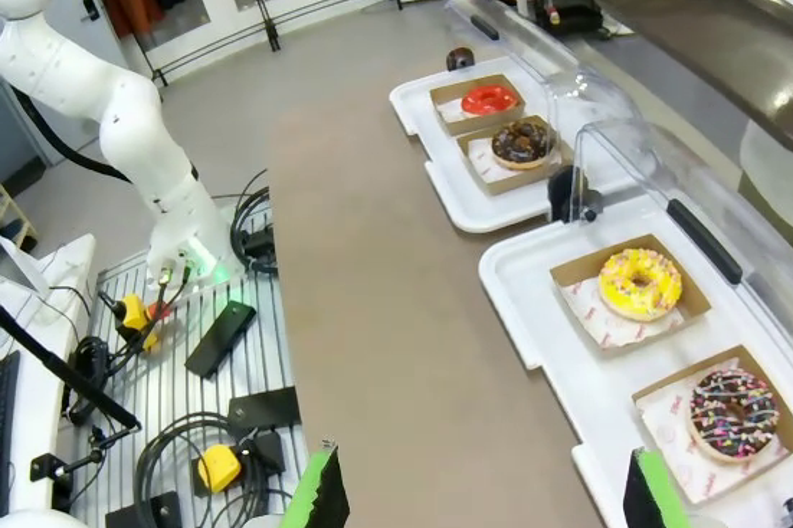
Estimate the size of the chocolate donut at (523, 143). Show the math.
Actual span ≈ 8.3 cm
Edges: (492, 145), (547, 145)
Span in pixels = 547 - 492 = 55 px
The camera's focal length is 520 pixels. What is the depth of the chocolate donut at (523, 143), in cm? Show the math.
Depth = focal length · actual span / span in pixels = 520 · 8.3 / 55 = 78.5 cm
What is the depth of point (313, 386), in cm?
59.1
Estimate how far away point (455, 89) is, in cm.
89.6
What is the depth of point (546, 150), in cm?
74.1
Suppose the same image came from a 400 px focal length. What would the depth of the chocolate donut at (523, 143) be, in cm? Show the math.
Depth = focal length · actual span / span in pixels = 400 · 8.3 / 55 = 60.4 cm
